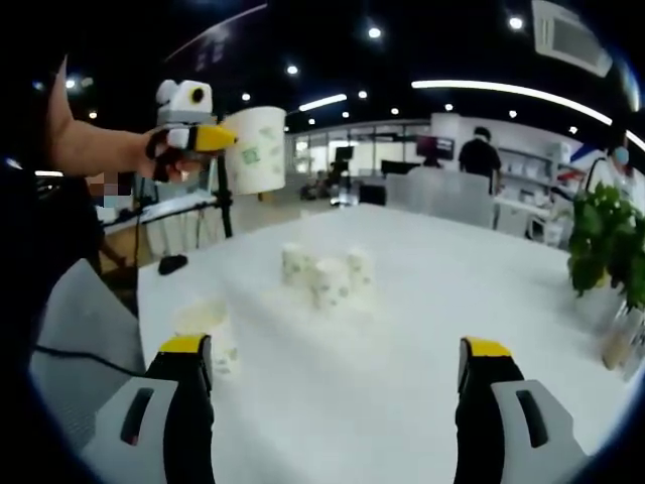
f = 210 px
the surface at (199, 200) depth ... 60.3 cm
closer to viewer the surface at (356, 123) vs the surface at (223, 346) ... the surface at (223, 346)
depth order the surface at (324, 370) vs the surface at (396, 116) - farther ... the surface at (396, 116)
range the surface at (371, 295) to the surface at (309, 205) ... 504.7 cm
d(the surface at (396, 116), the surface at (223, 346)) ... 601.5 cm
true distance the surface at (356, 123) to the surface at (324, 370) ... 613.1 cm
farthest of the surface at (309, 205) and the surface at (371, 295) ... the surface at (309, 205)
